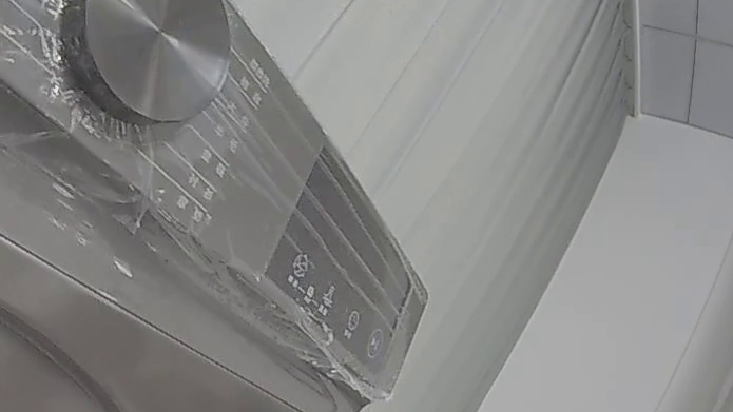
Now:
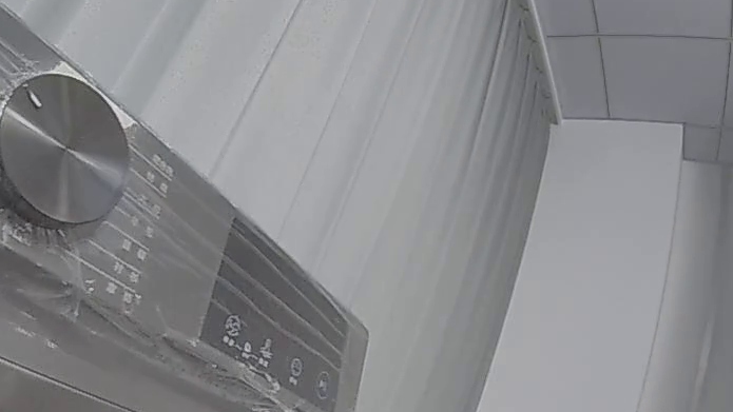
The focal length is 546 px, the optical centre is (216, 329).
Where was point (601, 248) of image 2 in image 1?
[651, 252]
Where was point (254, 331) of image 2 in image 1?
[320, 275]
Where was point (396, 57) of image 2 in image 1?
[489, 12]
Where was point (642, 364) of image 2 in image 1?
[665, 378]
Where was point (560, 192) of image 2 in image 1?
[622, 186]
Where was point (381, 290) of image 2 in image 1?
[425, 247]
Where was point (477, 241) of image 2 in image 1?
[530, 218]
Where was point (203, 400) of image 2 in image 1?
[252, 340]
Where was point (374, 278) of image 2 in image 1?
[422, 234]
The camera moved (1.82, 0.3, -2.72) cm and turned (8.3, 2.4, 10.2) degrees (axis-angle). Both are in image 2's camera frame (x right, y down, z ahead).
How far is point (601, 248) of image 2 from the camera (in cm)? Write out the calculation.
Match in image 1: (651, 252)
Lens distortion: too large to triangulate
Depth ~ 228.1 cm
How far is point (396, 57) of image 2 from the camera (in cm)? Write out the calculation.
Match in image 1: (489, 12)
Lens distortion: too large to triangulate
Depth ~ 132.7 cm
